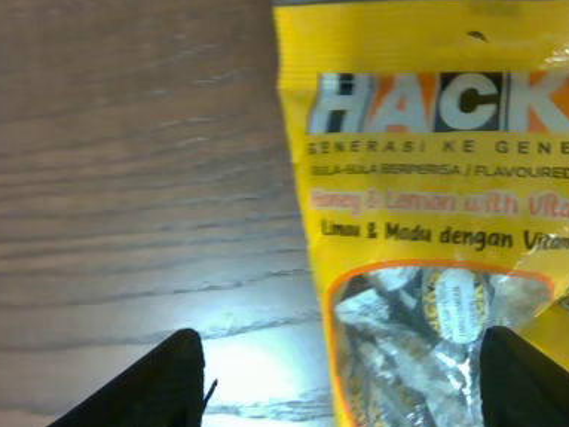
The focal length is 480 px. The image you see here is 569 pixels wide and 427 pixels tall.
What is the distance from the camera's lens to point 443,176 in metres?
0.123

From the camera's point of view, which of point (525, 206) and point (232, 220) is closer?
point (525, 206)

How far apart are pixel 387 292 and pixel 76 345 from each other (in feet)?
0.396

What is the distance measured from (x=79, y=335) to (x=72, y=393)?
0.079ft

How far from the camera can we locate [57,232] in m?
0.180

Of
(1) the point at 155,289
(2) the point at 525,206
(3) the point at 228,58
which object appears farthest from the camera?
(1) the point at 155,289

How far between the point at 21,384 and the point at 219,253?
0.094 meters

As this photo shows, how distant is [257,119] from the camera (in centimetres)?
16.1

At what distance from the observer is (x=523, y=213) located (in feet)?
0.386

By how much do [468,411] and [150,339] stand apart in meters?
0.112

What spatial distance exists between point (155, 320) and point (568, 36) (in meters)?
0.159

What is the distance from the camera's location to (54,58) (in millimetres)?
167

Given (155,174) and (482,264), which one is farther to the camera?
(155,174)

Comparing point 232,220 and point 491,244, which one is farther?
point 232,220

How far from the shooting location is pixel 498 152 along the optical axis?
118 mm

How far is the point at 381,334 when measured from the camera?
141 mm

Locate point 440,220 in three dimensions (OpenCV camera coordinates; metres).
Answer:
(0.041, 0.002, 0.124)

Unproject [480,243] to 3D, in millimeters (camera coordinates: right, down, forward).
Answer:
(52, 8, 122)

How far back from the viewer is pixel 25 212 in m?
0.180

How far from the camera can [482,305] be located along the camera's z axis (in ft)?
0.426

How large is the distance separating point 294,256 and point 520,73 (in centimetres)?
9.3

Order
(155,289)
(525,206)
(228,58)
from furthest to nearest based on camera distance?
(155,289) > (228,58) > (525,206)

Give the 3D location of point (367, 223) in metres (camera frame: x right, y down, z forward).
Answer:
(0.023, 0.003, 0.132)
